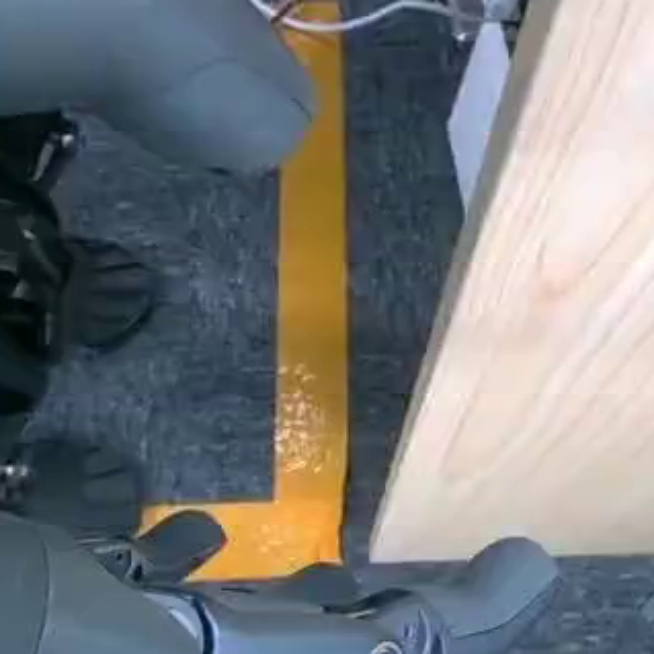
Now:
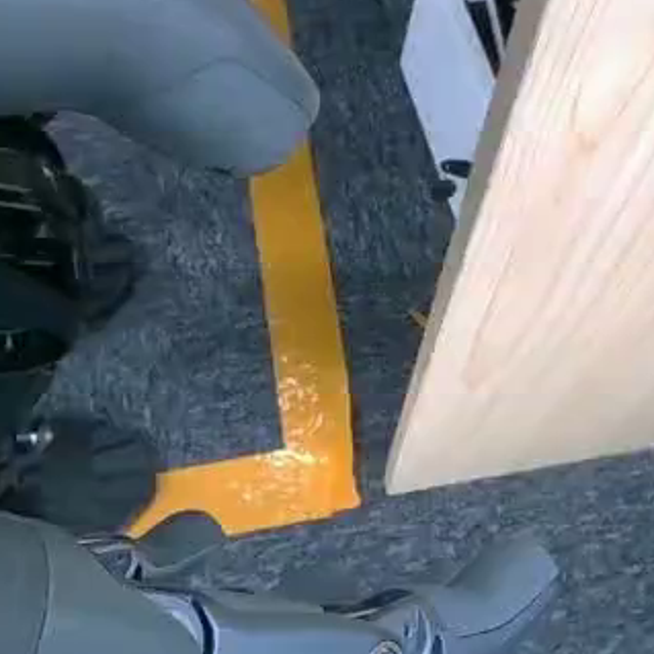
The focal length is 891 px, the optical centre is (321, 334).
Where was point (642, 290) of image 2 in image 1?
[628, 418]
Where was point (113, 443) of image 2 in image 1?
[105, 471]
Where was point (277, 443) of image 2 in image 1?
[267, 493]
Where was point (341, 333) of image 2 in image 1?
[348, 390]
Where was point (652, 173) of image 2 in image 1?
[632, 320]
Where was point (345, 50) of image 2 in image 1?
[394, 105]
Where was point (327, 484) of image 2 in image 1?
[312, 539]
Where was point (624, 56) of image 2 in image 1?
[593, 218]
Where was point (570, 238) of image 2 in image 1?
[548, 367]
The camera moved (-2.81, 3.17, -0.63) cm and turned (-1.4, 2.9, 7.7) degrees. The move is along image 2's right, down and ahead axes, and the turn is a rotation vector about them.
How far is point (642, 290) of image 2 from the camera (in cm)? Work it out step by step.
Same point in image 1: (628, 418)
Lens distortion: small
Corrected for the turn = (628, 418) rotated by (1.4, -2.9, -7.7) degrees = (585, 357)
Shift in y = 357 - 290 = 67 px
Pixels from centre = 357 - 334 = 23 px
Depth = (focal length · move down - pixels from centre · move ahead) / shift = (891 · 3.17 - 23 · (-0.63)) / 67 = (2824.47 - (-14.49)) / 67 = 2838.96 / 67 = 42.4 cm
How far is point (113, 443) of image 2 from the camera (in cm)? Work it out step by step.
Same point in image 1: (105, 471)
Lens distortion: small
Corrected for the turn = (105, 471) rotated by (1.4, -2.9, -7.7) degrees = (77, 481)
Shift in y = 481 - 443 = 38 px
Pixels from centre = 481 - 334 = 147 px
Depth = (focal length · move down - pixels from centre · move ahead) / shift = (891 · 3.17 - 147 · (-0.63)) / 38 = (2824.47 - (-92.61)) / 38 = 2917.08 / 38 = 76.8 cm
